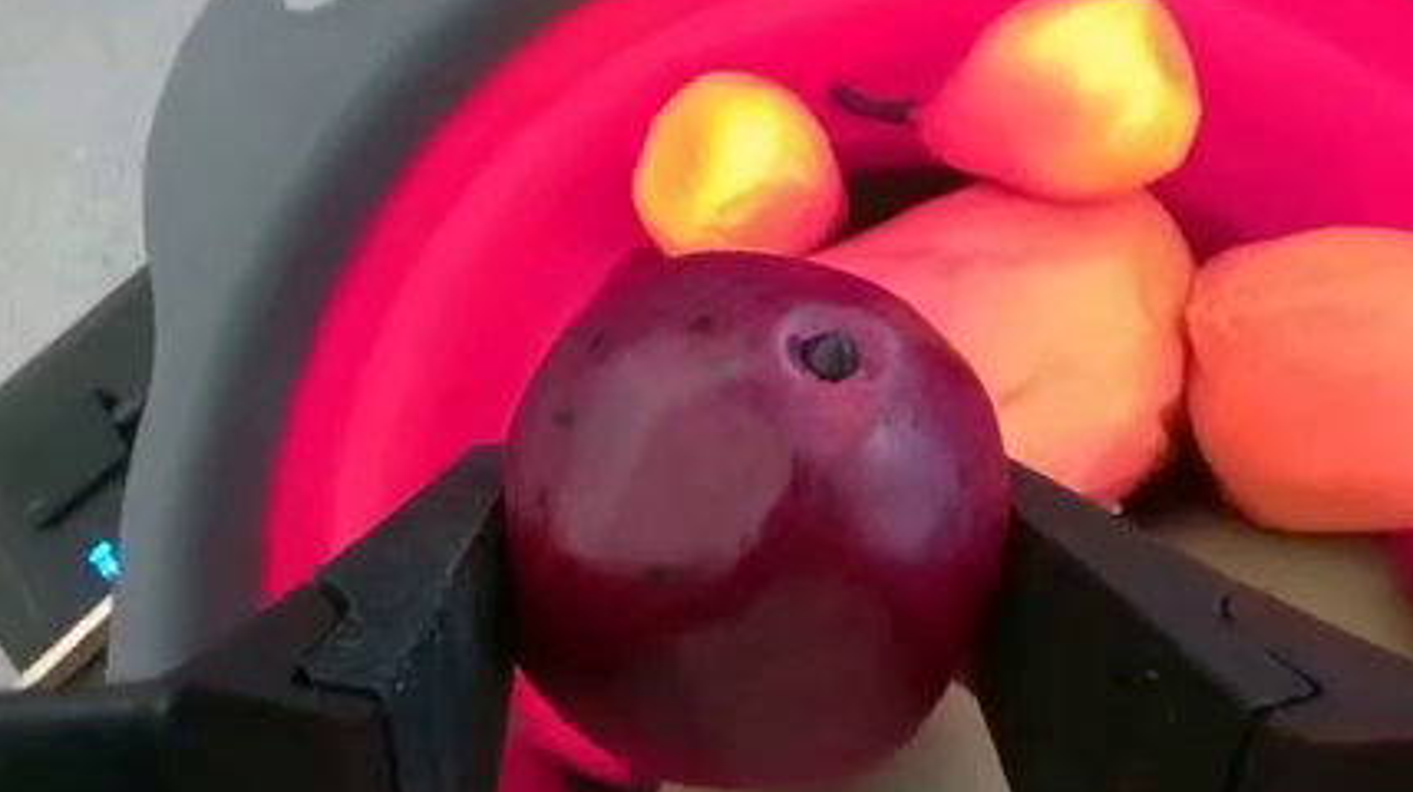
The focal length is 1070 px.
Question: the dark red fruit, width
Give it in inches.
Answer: 1.6 inches.

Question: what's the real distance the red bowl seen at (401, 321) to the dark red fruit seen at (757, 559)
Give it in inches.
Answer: 3.0 inches.

